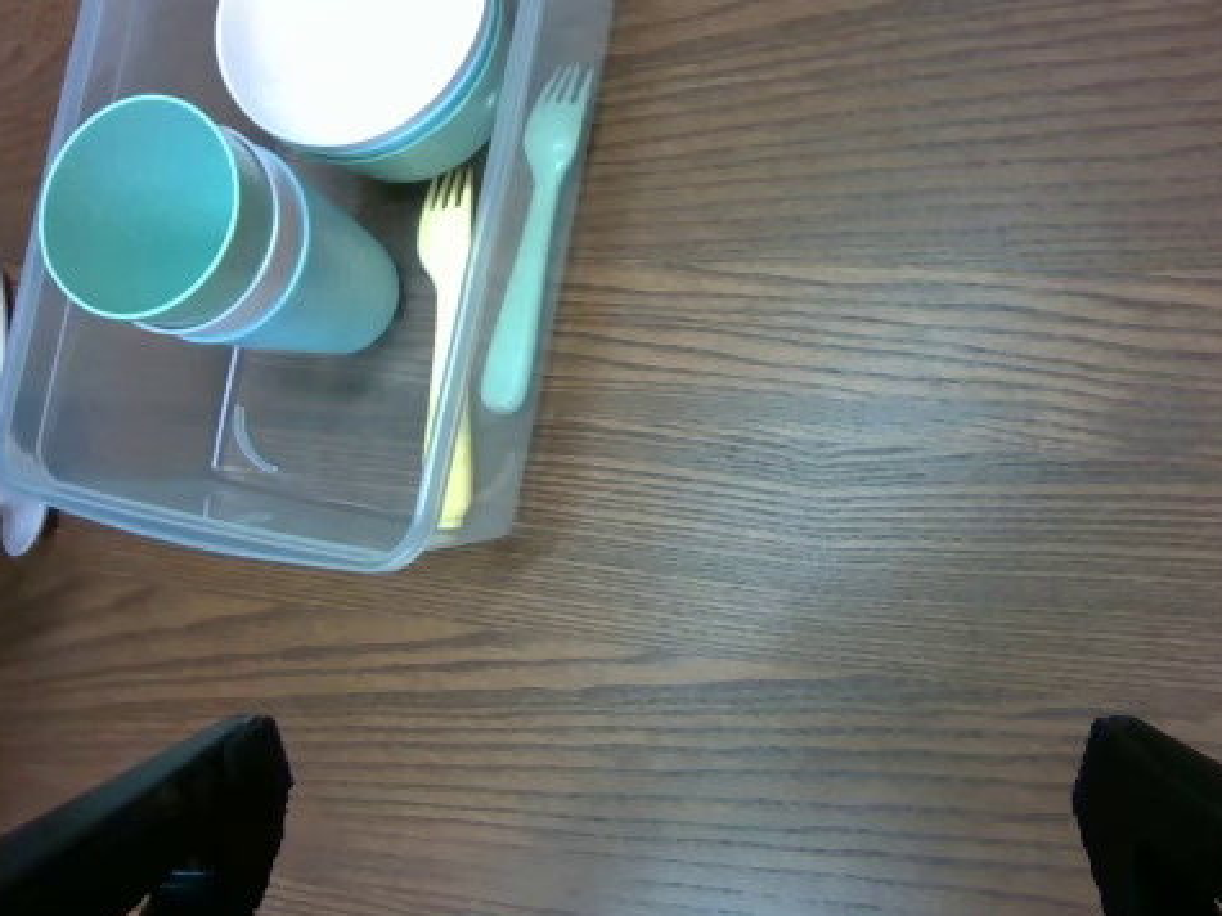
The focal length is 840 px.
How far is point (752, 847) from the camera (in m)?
0.329
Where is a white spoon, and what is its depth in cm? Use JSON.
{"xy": [16, 541], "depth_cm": 41.6}
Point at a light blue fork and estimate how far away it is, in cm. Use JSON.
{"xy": [559, 111], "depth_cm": 31.8}
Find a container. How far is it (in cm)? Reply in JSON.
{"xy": [232, 451], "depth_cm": 39.7}
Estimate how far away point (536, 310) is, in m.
0.331
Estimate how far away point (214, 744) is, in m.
0.083
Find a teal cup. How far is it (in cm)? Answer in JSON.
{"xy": [153, 209], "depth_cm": 30.7}
